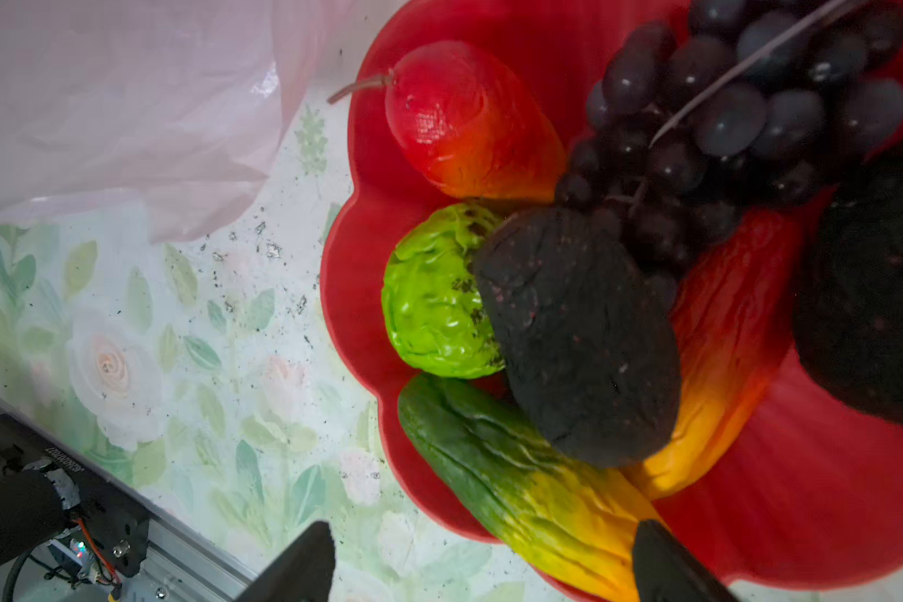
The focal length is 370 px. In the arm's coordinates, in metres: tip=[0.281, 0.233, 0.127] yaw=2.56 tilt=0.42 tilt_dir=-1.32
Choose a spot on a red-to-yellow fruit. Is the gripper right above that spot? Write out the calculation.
Red-to-yellow fruit: at (727, 346)
Going straight down, the gripper lands at: (521, 443)
Error right in the image ≈ 0.070 m
Error up in the image ≈ 0.036 m
Image right, in the arm's axes = (cos(yaw), sin(yaw)) = (cos(2.56), sin(2.56)) = (-0.836, 0.549)
Image up, in the arm's axes = (-sin(yaw), cos(yaw)) = (-0.549, -0.836)
Move = error right · image right + error up · image up = 0.070 · (-0.836, 0.549) + 0.036 · (-0.549, -0.836) = (-0.078, 0.008) m
Target = tip + move = (0.281, 0.233) + (-0.078, 0.008) = (0.203, 0.241) m
Distance to move = √((-0.078)² + 0.008²) = 0.078 m
Lined up (within 0.02 m)? 0.078 ≥ 0.02, so no
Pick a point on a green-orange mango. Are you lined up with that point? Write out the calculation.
Green-orange mango: at (515, 483)
Going straight down, the gripper lands at: (521, 443)
Error right in the image ≈ -0.001 m
Error up in the image ≈ -0.011 m
Image right, in the arm's axes = (cos(yaw), sin(yaw)) = (cos(2.56), sin(2.56)) = (-0.836, 0.549)
Image up, in the arm's axes = (-sin(yaw), cos(yaw)) = (-0.549, -0.836)
Move = error right · image right + error up · image up = -0.001 · (-0.836, 0.549) + (-0.011) · (-0.549, -0.836) = (0.007, 0.009) m
Target = tip + move = (0.281, 0.233) + (0.007, 0.009) = (0.288, 0.242) m
Distance to move = √(0.007² + 0.009²) = 0.011 m
Lined up (within 0.02 m)? 0.011 < 0.02, so yes
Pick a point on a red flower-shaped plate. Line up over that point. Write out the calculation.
Red flower-shaped plate: at (825, 495)
Going straight down, the gripper lands at: (521, 443)
Error right in the image ≈ 0.112 m
Error up in the image ≈ -0.019 m
Image right, in the arm's axes = (cos(yaw), sin(yaw)) = (cos(2.56), sin(2.56)) = (-0.836, 0.549)
Image up, in the arm's axes = (-sin(yaw), cos(yaw)) = (-0.549, -0.836)
Move = error right · image right + error up · image up = 0.112 · (-0.836, 0.549) + (-0.019) · (-0.549, -0.836) = (-0.083, 0.077) m
Target = tip + move = (0.281, 0.233) + (-0.083, 0.077) = (0.198, 0.310) m
Distance to move = √((-0.083)² + 0.077²) = 0.113 m
Lined up to begin with (within 0.02 m)? 0.113 ≥ 0.02, so no
